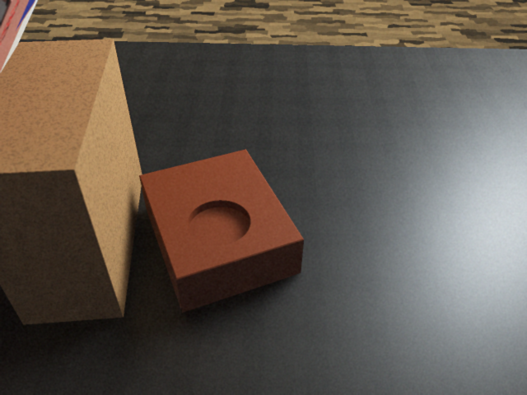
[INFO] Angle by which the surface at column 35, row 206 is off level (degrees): 90 deg
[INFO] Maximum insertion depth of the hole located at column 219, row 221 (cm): 0.5 centimetres
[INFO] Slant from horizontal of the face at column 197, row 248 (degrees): 0 deg
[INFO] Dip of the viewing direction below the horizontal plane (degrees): 43 deg
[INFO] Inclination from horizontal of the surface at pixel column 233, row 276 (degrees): 90 deg
